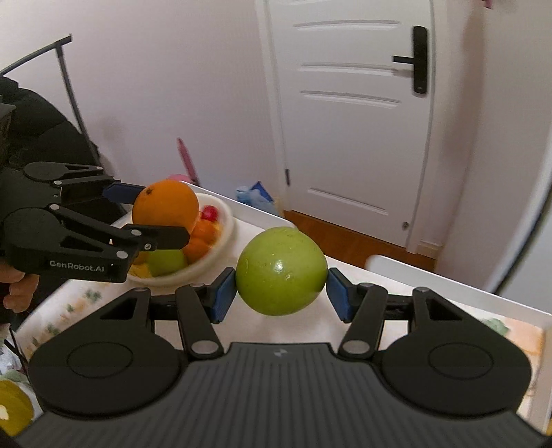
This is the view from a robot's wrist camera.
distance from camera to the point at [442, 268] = 883 millimetres
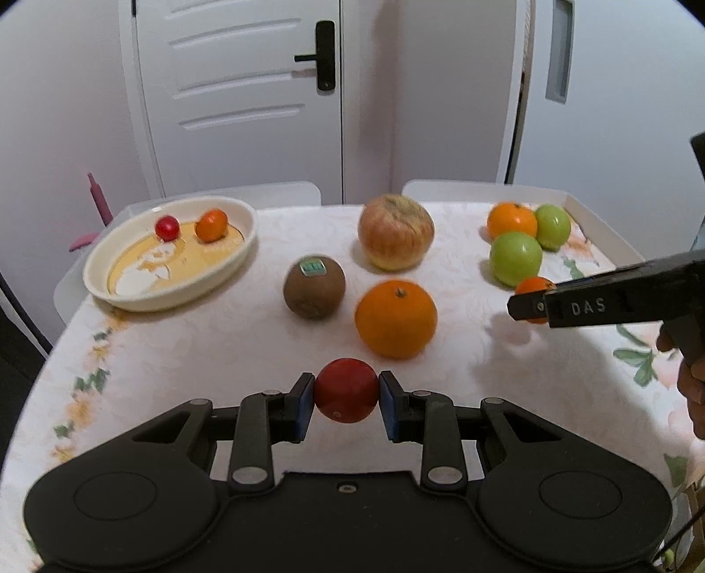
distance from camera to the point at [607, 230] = 342 millimetres
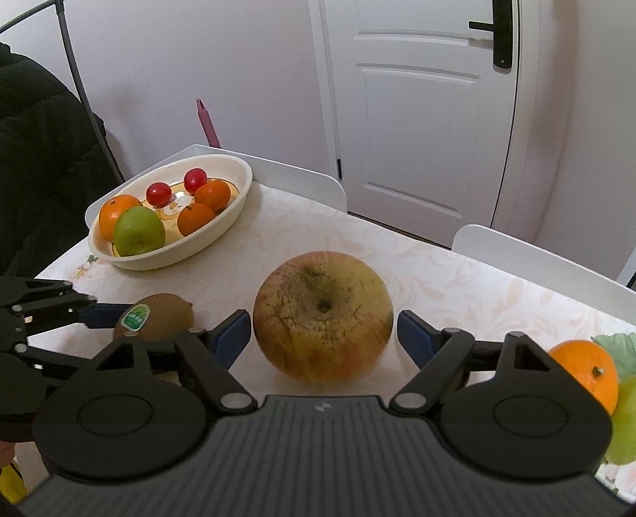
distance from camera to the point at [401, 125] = 1070 millimetres
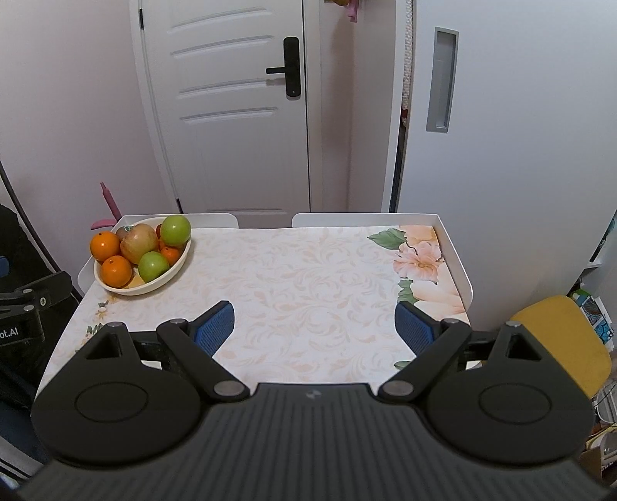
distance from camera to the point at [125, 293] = 382 millimetres
